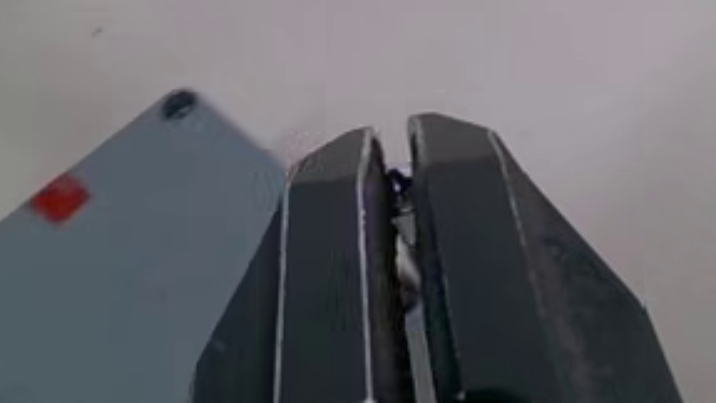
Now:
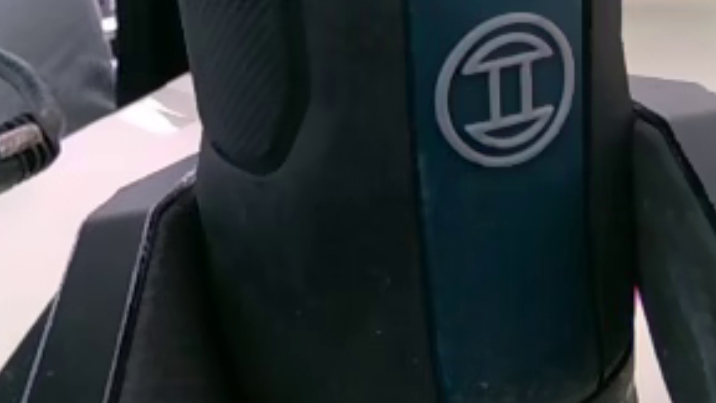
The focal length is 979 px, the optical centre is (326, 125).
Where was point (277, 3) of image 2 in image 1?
moved
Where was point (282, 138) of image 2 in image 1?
moved
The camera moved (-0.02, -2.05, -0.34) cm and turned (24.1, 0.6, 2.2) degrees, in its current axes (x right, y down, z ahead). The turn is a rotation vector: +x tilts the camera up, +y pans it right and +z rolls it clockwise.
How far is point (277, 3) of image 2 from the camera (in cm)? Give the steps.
Same point in image 1: it moved, so can't triangulate
Depth by eye ≈ 6.7 cm
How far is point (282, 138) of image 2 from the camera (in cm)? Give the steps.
Same point in image 1: it moved, so can't triangulate
Depth by eye ≈ 7.1 cm
